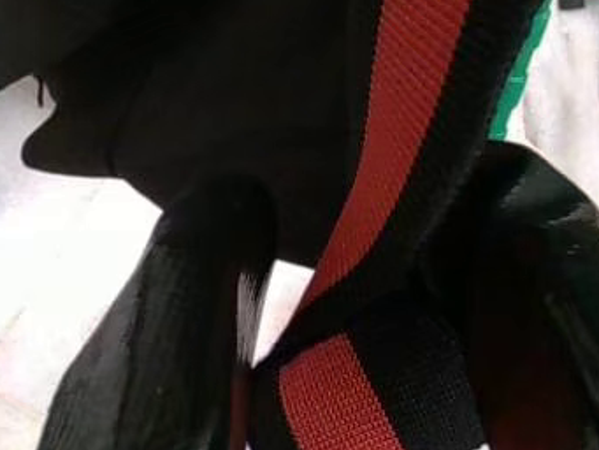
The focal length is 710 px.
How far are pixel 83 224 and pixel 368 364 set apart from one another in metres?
0.693

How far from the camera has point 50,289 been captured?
73.1 centimetres

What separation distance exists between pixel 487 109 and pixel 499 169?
0.022 meters

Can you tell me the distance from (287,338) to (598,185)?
41.60 inches

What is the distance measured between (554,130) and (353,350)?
1.001 m

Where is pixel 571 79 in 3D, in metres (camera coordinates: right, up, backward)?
(0.378, 0.204, -1.021)

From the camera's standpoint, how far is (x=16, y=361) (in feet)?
2.366

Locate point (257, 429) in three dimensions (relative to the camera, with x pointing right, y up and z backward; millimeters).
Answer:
(-5, -25, -87)

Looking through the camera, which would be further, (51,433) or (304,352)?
(304,352)

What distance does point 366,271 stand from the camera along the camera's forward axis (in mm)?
80

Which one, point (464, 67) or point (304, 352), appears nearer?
point (464, 67)

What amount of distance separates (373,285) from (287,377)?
0.016 m

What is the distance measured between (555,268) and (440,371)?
0.022m

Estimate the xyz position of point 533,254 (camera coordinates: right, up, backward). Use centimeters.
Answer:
(2.3, -0.3, -7.2)

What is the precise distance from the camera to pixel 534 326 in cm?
6.9

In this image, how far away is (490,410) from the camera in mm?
79

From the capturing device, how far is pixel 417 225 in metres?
0.073

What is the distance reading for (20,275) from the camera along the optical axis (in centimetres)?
71.3

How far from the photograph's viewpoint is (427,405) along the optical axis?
0.085m

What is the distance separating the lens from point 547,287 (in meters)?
0.068
